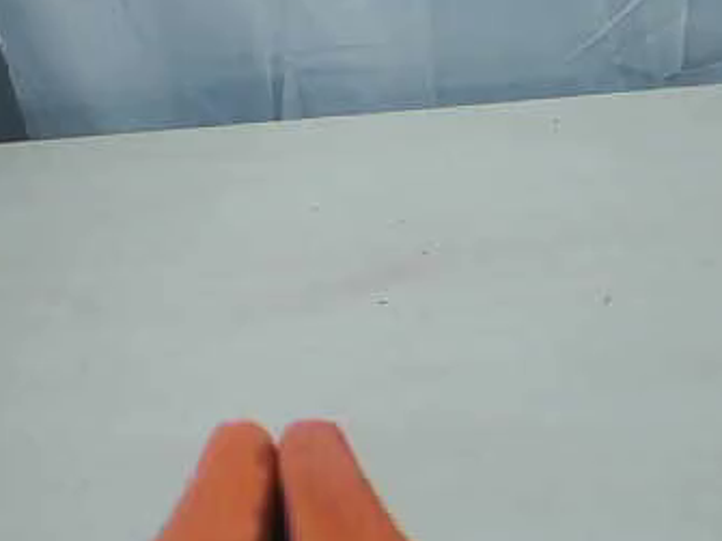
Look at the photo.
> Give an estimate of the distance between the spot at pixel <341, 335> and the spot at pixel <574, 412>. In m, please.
0.111 m
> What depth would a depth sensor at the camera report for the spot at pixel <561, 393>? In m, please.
0.436 m
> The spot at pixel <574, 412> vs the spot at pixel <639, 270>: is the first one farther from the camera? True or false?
False
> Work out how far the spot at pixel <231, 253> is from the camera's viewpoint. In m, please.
0.556 m
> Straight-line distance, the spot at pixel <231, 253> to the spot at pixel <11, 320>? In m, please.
0.117 m
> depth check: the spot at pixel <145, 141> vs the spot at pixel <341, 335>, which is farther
The spot at pixel <145, 141>
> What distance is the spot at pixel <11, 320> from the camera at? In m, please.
0.517 m
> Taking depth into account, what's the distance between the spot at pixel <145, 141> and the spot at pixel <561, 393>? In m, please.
0.369 m
